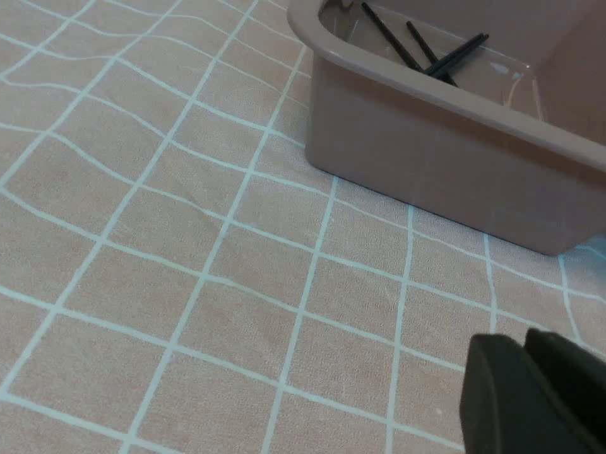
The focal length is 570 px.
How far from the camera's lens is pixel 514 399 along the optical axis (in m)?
0.093

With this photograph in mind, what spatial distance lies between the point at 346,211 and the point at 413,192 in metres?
0.041

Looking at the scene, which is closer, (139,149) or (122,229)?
(122,229)

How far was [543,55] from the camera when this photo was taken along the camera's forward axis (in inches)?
19.17

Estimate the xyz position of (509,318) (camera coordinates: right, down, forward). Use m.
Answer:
(0.105, 0.047, 0.292)

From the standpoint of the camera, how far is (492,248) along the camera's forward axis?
32.5 cm

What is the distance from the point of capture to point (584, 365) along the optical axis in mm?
103

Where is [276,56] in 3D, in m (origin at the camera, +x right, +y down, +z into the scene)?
(-0.018, -0.117, 0.392)

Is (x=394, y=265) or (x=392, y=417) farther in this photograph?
(x=394, y=265)

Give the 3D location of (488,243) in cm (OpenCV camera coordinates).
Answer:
(10.6, 0.9, 32.8)

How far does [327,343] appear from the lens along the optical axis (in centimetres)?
24.8

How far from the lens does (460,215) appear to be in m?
0.324

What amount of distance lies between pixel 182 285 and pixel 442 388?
12.2 cm

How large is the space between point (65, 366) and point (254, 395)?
7.1cm

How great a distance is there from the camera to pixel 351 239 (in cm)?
29.5

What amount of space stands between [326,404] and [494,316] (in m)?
0.110

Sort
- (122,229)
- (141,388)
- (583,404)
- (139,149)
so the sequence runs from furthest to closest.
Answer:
1. (139,149)
2. (122,229)
3. (141,388)
4. (583,404)

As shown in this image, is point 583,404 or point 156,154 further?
point 156,154

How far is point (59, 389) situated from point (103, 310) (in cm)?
3.6

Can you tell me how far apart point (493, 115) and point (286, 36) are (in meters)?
0.209

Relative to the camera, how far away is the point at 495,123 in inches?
9.89

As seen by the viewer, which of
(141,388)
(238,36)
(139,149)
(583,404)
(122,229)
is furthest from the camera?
(238,36)

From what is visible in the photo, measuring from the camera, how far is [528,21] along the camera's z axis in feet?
1.561
